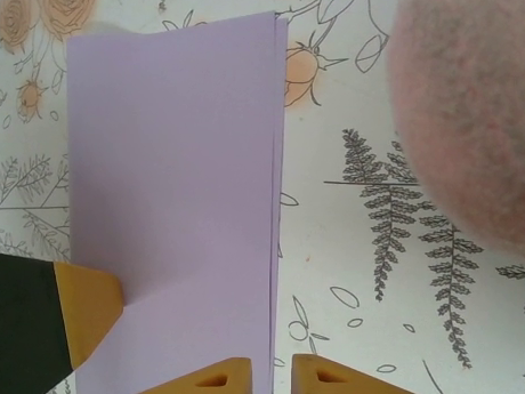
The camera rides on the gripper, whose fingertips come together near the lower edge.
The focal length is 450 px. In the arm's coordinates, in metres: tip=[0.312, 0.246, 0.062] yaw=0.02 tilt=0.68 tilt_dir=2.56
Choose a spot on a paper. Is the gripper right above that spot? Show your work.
Paper: pixel (175, 141)
Spot straight below the gripper: (360, 317)
Gap right in the picture ~ -0.071 m
Gap up in the picture ~ 0.053 m
Picture right, in the arm's axes = (cos(yaw), sin(yaw)) = (cos(0.02), sin(0.02)) = (1.000, 0.020)
Picture up, in the arm's axes = (-sin(yaw), cos(yaw)) = (-0.020, 1.000)
Move = gap right * picture right + gap up * picture up = -0.071 * (1.000, 0.020) + 0.053 * (-0.020, 1.000) = (-0.072, 0.052) m
Goal = tip + move = (0.312, 0.246) + (-0.072, 0.052) = (0.240, 0.298) m
Length of the move = sqrt((-0.072)**2 + 0.052**2) = 0.089 m
Lined up (within 0.02 m)? 0.089 >= 0.02, so no
